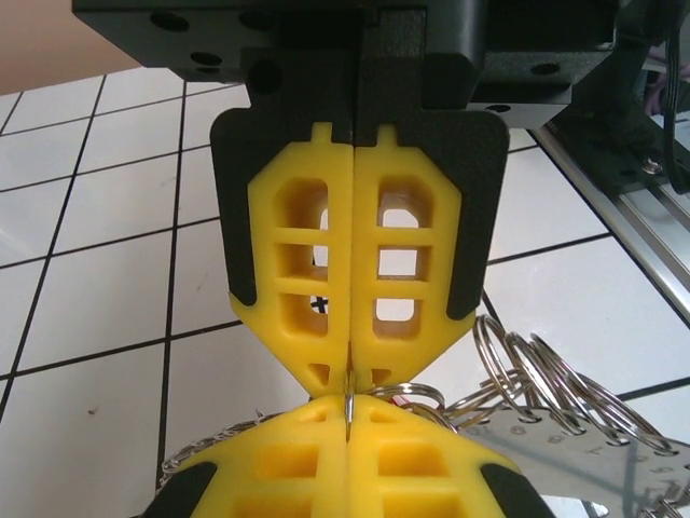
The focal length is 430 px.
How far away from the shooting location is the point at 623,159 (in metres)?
0.313

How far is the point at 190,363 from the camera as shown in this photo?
25.9cm

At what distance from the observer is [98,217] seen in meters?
0.352

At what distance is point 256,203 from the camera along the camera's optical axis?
81mm

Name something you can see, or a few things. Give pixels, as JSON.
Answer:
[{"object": "thin grey metal keyring", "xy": [350, 406]}]

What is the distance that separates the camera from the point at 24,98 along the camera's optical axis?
0.498 m

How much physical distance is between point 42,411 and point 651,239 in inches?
15.54

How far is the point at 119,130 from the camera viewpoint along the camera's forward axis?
43.1 cm

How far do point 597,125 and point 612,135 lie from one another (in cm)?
1.5

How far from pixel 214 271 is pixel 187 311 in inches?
1.36

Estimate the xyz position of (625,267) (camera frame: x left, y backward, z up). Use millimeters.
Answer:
(-178, -266, -4)

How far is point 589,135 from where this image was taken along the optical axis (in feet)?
1.091

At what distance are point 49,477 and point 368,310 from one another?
23.9 cm

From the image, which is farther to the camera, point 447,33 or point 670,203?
point 670,203

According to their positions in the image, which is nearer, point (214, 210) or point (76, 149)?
point (214, 210)

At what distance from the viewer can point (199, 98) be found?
17.76 inches

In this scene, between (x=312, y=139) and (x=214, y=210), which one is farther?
(x=214, y=210)

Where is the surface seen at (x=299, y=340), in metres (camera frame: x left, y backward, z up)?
(0.009, -0.091, -0.017)
